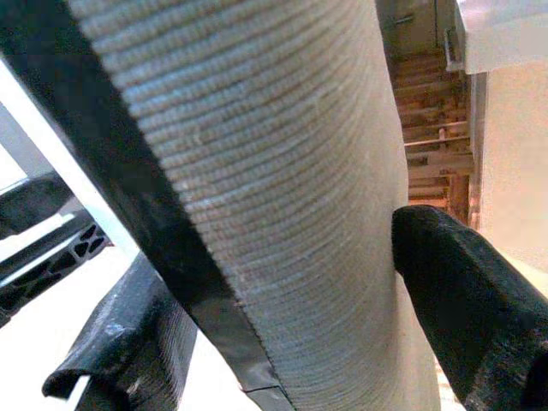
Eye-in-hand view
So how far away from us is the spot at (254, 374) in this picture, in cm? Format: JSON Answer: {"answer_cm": 7.1}
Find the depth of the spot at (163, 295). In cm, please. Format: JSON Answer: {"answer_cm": 6.6}
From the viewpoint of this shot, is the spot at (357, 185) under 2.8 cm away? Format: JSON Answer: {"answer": false}
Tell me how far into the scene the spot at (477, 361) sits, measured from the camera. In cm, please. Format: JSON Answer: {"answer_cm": 6.1}
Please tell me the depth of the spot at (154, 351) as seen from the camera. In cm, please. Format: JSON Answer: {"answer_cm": 6.1}
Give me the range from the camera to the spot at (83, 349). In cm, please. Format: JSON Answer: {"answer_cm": 5.6}
